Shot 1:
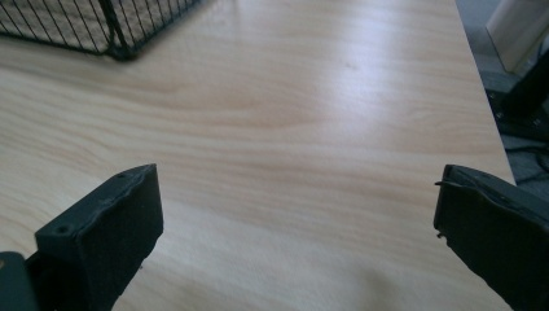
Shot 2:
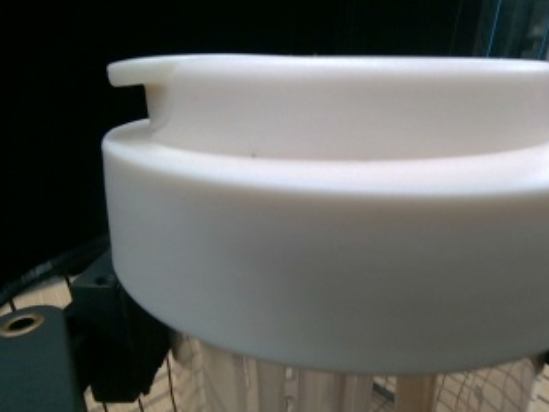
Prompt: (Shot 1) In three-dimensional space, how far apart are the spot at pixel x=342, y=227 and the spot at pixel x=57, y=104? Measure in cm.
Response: 18.6 cm.

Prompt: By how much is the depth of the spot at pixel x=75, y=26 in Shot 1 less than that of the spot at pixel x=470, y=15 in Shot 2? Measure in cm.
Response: 77.2 cm.

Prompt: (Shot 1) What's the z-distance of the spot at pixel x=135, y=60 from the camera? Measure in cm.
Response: 21.1 cm.

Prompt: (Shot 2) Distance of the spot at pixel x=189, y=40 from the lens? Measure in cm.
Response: 98.2 cm.

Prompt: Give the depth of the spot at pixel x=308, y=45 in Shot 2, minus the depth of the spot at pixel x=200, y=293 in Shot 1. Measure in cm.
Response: 113.6 cm.

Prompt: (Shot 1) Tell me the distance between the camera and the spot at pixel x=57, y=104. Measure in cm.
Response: 17.6 cm.

